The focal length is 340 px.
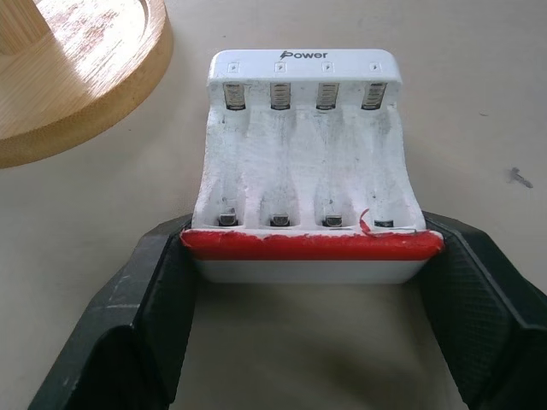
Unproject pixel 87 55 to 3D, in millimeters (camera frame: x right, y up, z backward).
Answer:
(-73, 60, -132)

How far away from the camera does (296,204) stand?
8.6cm

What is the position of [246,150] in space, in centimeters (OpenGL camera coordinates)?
(-0.8, 1.5, -9.5)

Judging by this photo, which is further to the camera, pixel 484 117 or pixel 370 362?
pixel 484 117

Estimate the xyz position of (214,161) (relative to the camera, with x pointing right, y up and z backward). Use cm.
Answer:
(-1.6, 1.2, -9.3)

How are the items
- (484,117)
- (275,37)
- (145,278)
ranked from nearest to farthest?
(145,278)
(484,117)
(275,37)

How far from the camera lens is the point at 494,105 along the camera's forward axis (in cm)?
11.7

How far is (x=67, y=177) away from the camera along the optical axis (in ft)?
0.369

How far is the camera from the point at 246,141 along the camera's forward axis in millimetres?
97

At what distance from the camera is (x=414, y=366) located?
3.12 inches

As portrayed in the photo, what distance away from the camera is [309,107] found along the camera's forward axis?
10.2 centimetres

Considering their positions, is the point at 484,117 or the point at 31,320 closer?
the point at 31,320

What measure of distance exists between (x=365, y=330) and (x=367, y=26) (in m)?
0.128

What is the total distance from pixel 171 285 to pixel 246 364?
0.027 metres

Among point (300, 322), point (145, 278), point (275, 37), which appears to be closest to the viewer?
point (145, 278)

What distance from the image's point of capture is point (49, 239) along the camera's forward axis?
9.8cm

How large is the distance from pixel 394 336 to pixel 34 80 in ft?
0.488

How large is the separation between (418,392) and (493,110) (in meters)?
0.095

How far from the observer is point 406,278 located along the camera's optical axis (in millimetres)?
86

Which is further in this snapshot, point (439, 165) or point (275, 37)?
point (275, 37)

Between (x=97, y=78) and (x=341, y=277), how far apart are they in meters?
0.111

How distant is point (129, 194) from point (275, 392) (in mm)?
72

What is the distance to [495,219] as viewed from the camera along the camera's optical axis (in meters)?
0.094
